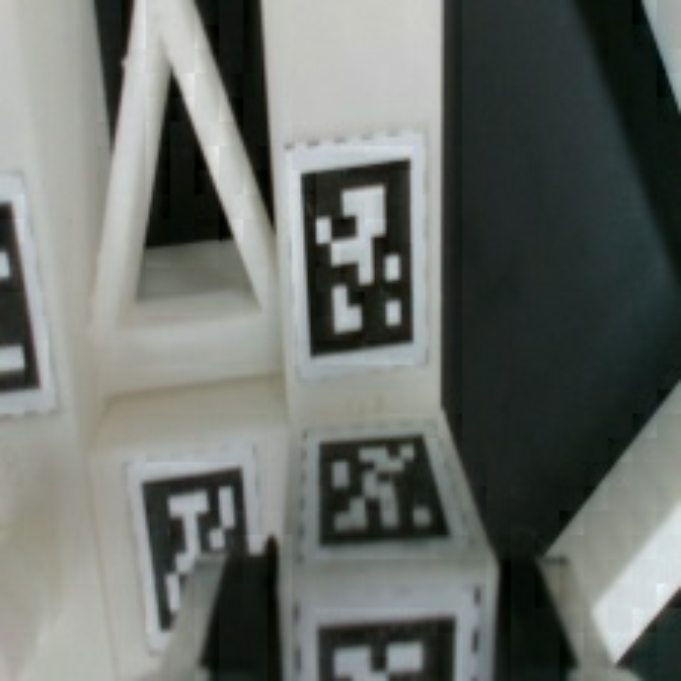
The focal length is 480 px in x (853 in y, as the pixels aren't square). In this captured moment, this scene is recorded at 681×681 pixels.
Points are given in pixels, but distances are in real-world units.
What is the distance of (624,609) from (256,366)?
0.567 ft

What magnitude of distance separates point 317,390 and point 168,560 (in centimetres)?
3.7

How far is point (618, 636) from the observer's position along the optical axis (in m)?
0.20

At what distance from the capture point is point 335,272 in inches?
3.60

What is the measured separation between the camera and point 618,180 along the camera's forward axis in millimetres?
192

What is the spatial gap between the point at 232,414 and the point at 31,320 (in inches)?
1.49

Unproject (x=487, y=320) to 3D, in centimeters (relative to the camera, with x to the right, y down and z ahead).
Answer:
(5.9, -0.3, 20.0)

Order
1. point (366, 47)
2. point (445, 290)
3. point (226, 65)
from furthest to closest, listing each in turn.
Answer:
1. point (445, 290)
2. point (226, 65)
3. point (366, 47)

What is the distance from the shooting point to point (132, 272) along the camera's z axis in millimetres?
104

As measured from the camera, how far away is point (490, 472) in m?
0.21

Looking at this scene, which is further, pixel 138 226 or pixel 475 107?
pixel 475 107

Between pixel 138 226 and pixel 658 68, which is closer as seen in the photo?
pixel 138 226

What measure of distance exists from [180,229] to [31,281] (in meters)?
0.10

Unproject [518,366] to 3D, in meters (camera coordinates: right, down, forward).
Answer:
(0.074, 0.007, 0.205)

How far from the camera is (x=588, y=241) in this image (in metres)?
0.20

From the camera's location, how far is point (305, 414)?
9.6cm

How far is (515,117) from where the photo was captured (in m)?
0.18

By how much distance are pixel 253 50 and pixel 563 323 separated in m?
0.14

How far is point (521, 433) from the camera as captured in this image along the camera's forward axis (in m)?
0.21

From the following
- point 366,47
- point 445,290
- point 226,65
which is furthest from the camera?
point 445,290

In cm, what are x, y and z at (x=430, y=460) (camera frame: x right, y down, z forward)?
(1.4, 1.2, 7.8)

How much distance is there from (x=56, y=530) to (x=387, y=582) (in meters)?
0.07
